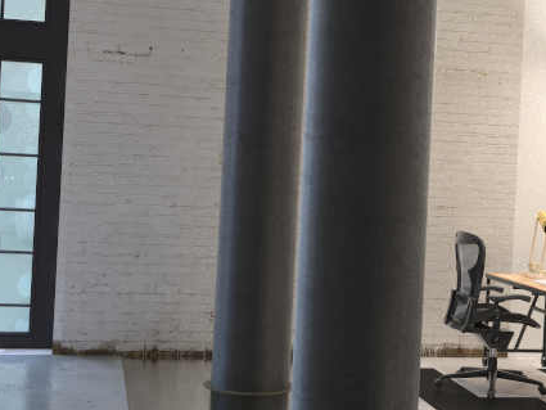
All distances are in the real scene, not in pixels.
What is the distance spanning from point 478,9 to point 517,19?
34cm

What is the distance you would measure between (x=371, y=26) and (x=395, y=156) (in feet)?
1.70

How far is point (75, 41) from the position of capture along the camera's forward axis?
28.5 ft

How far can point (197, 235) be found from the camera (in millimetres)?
8884

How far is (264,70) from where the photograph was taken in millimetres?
7479

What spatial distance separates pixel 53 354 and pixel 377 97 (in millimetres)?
5023

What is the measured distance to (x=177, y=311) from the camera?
29.2ft

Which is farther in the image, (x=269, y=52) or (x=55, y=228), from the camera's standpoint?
(x=55, y=228)

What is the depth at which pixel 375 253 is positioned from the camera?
176 inches

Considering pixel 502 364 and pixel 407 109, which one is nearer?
pixel 407 109

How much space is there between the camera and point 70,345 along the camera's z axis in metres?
8.78

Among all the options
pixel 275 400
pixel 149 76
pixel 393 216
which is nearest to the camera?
pixel 393 216

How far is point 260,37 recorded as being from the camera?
7.47 meters

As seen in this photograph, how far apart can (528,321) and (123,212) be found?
317 centimetres

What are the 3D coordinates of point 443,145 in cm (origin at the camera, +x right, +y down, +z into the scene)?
(139, -48, 916)

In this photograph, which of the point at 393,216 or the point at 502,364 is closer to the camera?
the point at 393,216

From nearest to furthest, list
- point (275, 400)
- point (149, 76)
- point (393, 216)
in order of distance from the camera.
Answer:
point (393, 216)
point (275, 400)
point (149, 76)

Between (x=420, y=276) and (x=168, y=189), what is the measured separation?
448 centimetres

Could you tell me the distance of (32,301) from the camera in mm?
8981

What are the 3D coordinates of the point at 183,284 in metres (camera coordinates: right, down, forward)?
(-0.68, 0.61, 8.89)

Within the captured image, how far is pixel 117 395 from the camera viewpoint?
290 inches

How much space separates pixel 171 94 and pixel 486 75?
8.37 ft

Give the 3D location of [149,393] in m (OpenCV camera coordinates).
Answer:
(-0.78, 1.20, 7.43)
